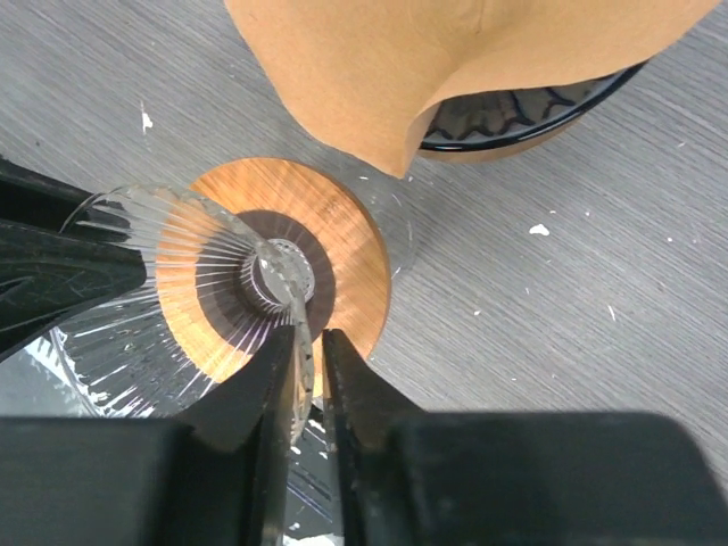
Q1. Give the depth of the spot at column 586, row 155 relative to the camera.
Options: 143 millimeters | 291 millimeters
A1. 291 millimeters

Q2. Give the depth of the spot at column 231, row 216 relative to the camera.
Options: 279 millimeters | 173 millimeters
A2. 173 millimeters

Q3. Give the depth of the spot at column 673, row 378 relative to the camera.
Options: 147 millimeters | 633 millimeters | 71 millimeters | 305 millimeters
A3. 305 millimeters

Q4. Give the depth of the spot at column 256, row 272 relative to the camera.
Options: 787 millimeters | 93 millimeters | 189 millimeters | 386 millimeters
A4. 189 millimeters

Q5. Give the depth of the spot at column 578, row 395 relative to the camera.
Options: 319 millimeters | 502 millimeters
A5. 319 millimeters

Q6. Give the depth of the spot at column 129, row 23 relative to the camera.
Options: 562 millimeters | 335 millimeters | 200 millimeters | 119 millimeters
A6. 335 millimeters

